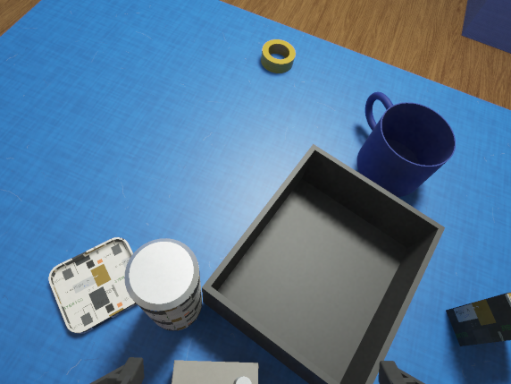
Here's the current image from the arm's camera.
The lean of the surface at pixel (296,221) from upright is 90°.
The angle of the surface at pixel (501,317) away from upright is 0°.
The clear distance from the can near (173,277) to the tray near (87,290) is 0.2 inches.
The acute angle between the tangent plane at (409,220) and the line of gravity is 0°.
